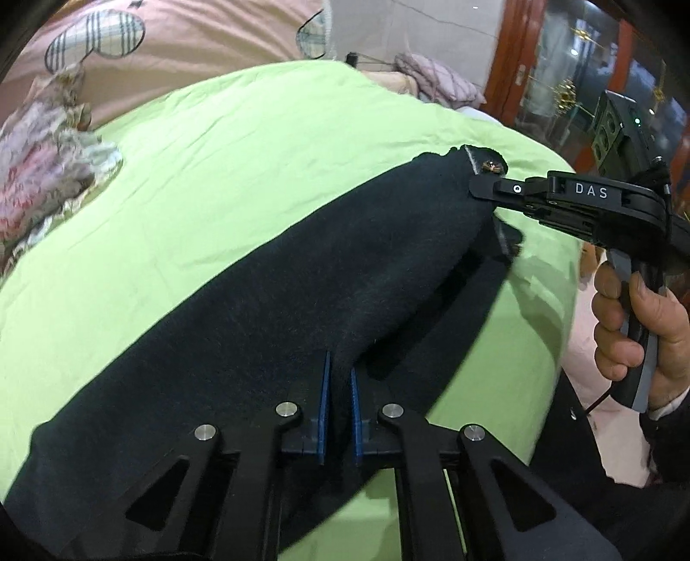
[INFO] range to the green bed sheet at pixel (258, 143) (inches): 11.7
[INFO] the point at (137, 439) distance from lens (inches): 4.0
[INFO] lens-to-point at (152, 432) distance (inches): 4.2
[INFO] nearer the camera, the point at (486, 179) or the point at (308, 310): point at (308, 310)
